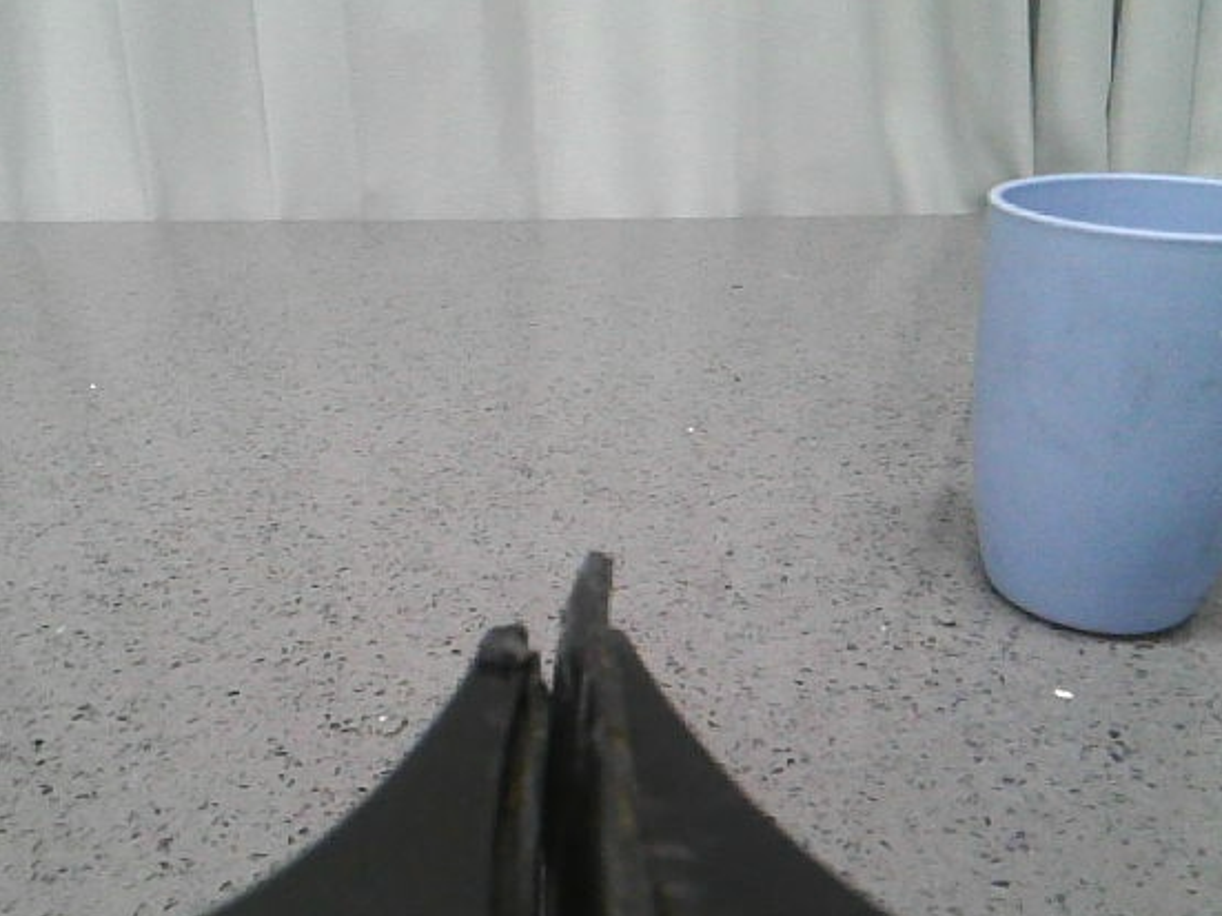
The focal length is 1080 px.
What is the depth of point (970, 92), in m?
0.74
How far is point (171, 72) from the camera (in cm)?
72.7
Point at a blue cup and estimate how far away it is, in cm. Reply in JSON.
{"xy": [1125, 362], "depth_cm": 24.2}
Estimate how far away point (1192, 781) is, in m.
0.23
